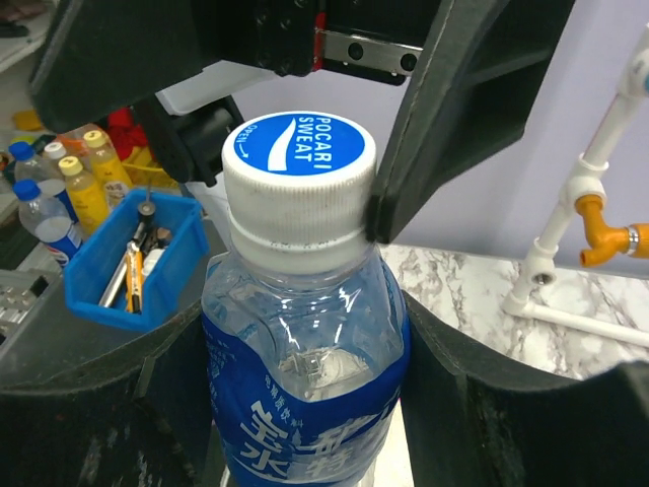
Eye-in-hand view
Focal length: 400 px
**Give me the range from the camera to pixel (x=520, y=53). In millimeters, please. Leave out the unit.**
101

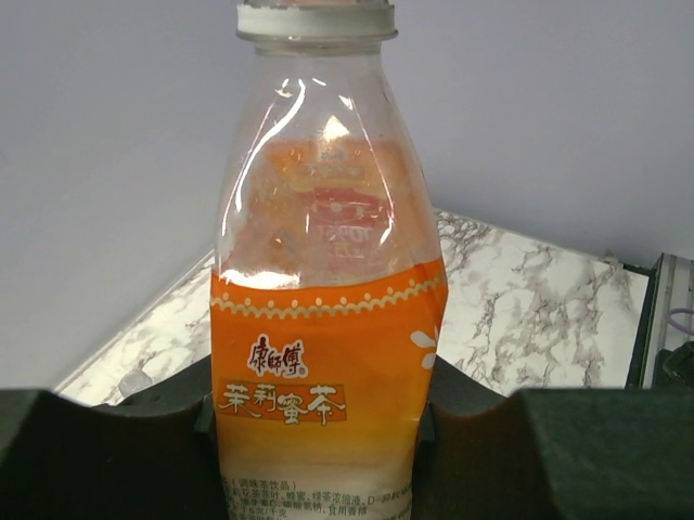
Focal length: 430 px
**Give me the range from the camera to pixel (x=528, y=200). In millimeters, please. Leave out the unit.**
791

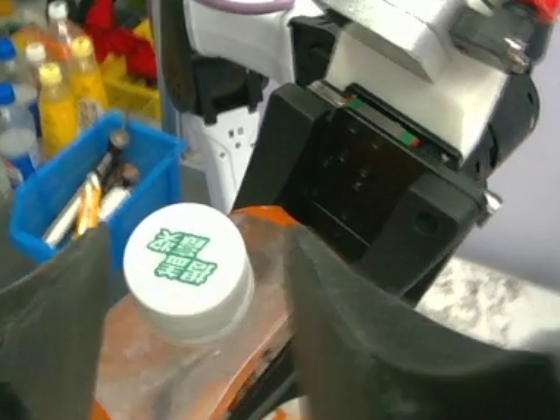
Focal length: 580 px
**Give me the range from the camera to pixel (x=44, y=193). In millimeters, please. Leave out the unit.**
799

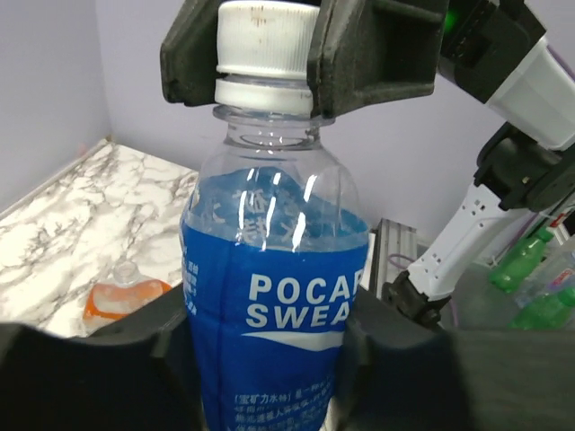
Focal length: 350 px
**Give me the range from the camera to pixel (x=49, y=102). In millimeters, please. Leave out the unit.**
704

